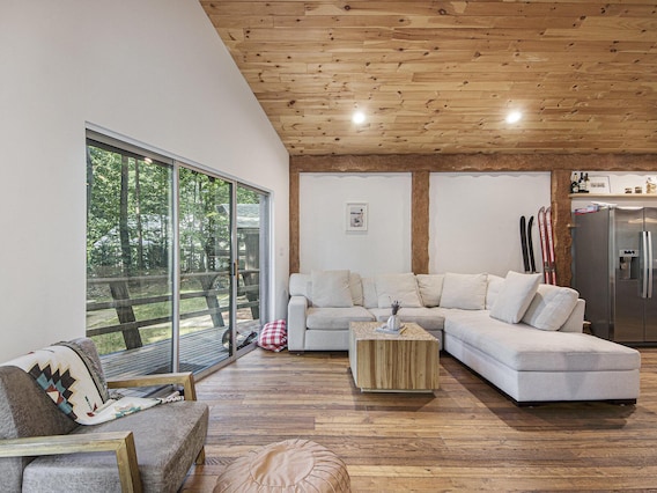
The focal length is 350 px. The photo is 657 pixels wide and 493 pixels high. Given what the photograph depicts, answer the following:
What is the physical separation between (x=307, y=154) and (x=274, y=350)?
2.87 m

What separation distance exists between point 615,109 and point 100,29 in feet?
17.6

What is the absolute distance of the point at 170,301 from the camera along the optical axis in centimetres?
284

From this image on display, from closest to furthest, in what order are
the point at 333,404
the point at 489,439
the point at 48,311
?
1. the point at 48,311
2. the point at 489,439
3. the point at 333,404

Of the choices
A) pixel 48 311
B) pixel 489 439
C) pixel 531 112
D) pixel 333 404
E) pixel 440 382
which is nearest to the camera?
pixel 48 311

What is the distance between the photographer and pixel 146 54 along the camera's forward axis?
2391mm

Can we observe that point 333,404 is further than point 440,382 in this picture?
No

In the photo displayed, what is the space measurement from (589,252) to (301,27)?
4.64 m

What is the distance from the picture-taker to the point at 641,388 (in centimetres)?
324

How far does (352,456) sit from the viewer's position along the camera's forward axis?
6.86ft

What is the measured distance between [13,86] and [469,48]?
3.55 meters

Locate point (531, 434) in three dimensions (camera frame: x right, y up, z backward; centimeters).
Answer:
(137, -128, -241)

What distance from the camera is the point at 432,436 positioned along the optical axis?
7.67 ft

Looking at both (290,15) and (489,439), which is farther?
(290,15)

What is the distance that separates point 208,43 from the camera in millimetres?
3112

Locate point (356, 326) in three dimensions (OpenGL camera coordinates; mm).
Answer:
(276, -806, -3479)

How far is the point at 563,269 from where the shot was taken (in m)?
5.13

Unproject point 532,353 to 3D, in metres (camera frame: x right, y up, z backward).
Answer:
(1.59, -0.84, -2.78)

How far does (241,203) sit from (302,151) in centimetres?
160

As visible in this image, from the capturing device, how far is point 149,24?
2425mm

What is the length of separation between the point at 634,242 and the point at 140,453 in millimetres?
5603

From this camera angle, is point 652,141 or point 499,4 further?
point 652,141

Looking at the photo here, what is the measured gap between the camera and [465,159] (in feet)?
17.1
